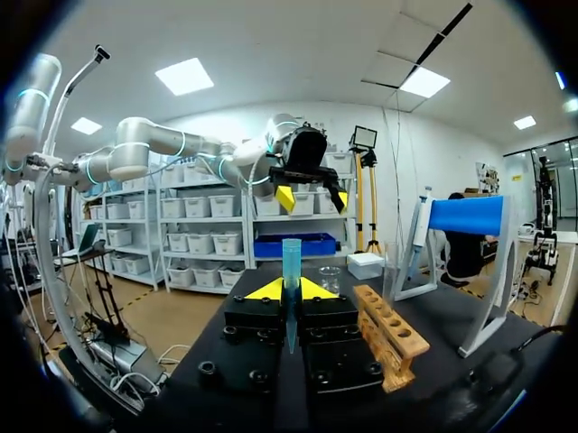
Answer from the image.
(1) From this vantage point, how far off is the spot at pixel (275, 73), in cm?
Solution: 183.2 cm
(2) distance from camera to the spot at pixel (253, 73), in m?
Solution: 1.797 m
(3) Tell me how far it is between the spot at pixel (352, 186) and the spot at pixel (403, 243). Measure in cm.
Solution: 124.9 cm
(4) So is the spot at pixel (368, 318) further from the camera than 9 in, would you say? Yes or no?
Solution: yes
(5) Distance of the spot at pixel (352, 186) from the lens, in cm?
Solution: 221.8 cm
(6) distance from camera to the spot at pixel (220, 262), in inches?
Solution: 88.5 in
